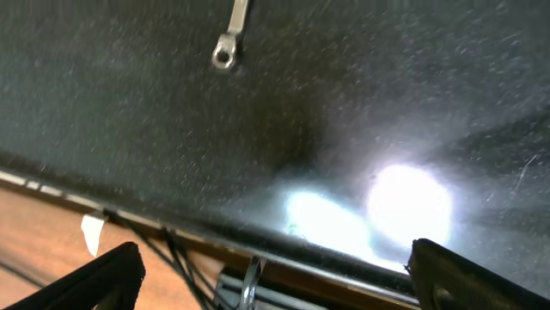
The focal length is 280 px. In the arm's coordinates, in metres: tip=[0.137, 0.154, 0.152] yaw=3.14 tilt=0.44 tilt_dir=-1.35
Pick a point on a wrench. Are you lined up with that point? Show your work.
Wrench: at (224, 55)
Where the gripper would land: (297, 191)
Gap right in the picture ≈ -0.063 m
Gap up in the picture ≈ 0.115 m
Picture right, in the arm's axes = (cos(yaw), sin(yaw)) = (cos(3.14), sin(3.14)) = (-1.000, 0.002)
Picture up, in the arm's axes = (-sin(yaw), cos(yaw)) = (-0.002, -1.000)
Move = gap right × picture right + gap up × picture up = -0.063 × (-1.000, 0.002) + 0.115 × (-0.002, -1.000) = (0.063, -0.115) m
Goal = tip + move = (0.137, 0.154) + (0.063, -0.115) = (0.200, 0.039) m
Distance to move = √(0.063² + (-0.115)²) = 0.131 m
Lined up (within 0.02 m)? 0.131 ≥ 0.02, so no
